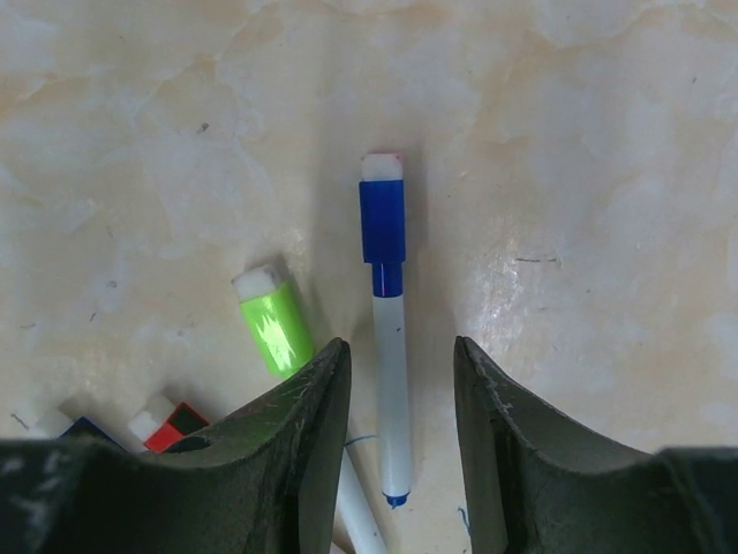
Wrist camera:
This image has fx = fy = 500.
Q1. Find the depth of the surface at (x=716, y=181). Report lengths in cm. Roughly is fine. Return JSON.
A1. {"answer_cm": 14}

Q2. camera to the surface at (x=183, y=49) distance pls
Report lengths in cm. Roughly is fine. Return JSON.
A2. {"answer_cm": 14}

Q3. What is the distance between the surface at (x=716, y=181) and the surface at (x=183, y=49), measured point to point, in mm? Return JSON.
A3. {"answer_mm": 160}

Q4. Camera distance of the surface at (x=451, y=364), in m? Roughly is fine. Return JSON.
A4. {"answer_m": 0.16}

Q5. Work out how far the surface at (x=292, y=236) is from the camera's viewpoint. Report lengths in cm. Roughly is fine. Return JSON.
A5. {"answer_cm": 15}

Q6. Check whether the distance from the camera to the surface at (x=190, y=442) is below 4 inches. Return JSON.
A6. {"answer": true}

